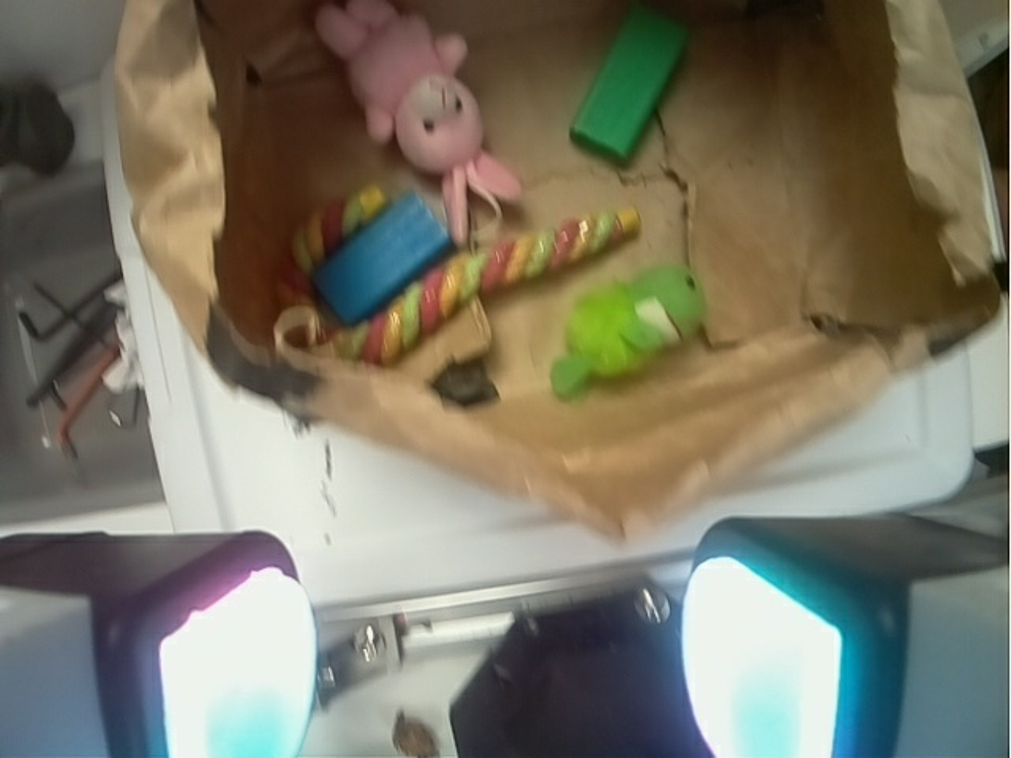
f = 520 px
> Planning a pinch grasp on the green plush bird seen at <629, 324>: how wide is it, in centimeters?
3.6 cm
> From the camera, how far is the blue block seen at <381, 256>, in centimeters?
22.4 cm
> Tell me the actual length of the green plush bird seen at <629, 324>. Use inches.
2.4 in
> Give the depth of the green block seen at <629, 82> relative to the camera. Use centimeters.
22.0 cm
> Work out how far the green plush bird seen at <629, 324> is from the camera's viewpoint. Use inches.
8.2 in
